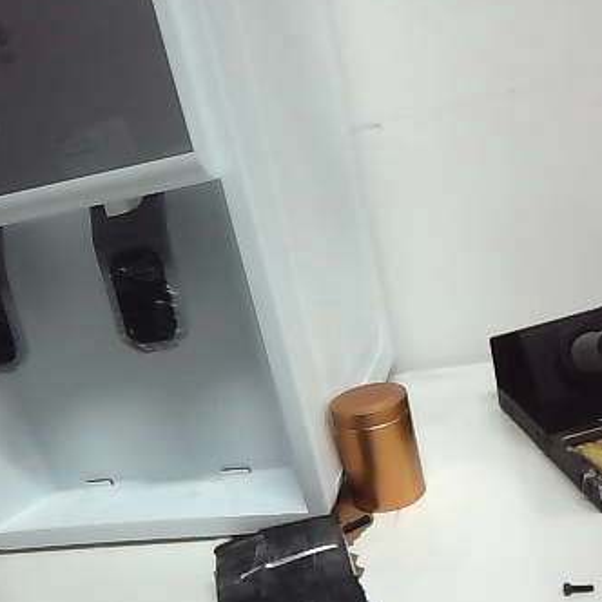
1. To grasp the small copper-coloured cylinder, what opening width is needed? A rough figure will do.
approx. 4 cm
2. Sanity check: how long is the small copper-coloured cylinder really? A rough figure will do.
approx. 7 cm
